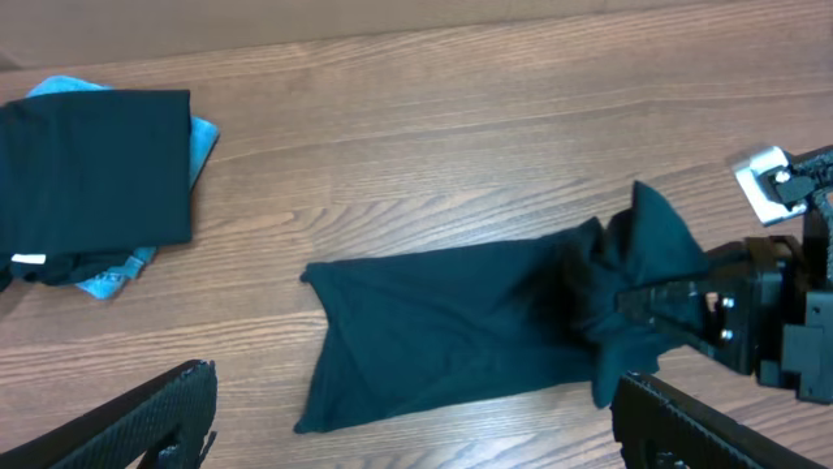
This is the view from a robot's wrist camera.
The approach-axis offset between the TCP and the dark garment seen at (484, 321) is 31.3 cm.
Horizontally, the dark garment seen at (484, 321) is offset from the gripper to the right.
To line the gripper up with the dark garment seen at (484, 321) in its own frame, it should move 7.4 cm to the right and 22.2 cm down.
